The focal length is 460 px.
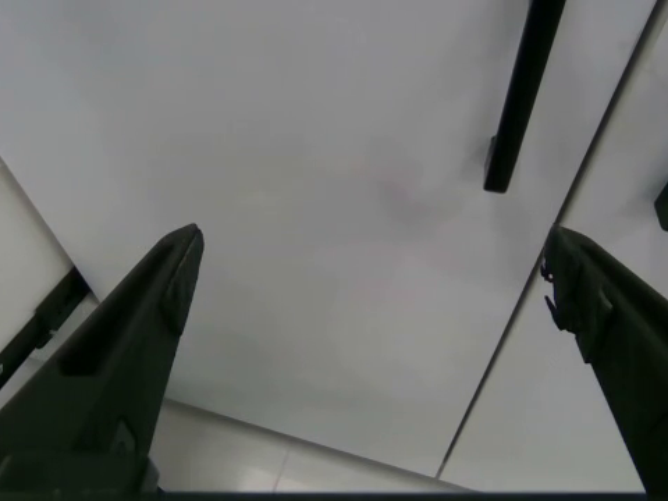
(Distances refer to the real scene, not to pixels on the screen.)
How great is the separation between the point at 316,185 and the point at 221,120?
6.5cm

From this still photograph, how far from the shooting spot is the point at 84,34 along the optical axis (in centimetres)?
23.9

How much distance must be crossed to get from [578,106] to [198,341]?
0.406 m

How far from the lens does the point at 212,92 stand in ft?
0.802

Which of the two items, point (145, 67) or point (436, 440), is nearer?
point (145, 67)

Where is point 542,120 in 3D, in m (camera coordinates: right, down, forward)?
(0.095, -0.059, 0.204)

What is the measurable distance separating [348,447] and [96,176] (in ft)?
1.354

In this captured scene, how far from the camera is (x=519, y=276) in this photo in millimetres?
276

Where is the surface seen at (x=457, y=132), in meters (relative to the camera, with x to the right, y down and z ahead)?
(0.060, -0.058, 0.221)

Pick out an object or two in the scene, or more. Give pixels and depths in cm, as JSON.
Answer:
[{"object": "white cabinet door", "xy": [320, 139], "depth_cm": 24.6}, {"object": "black door handle", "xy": [522, 91], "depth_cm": 18.1}]

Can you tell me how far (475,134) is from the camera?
219 mm

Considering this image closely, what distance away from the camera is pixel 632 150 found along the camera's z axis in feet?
0.660

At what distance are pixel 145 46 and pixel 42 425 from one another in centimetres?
22.0

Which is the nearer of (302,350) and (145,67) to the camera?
(145,67)

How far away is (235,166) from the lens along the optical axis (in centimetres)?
27.8

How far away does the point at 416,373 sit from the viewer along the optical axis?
0.386m

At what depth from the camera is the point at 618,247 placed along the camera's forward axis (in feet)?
0.785

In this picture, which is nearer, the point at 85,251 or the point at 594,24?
the point at 594,24
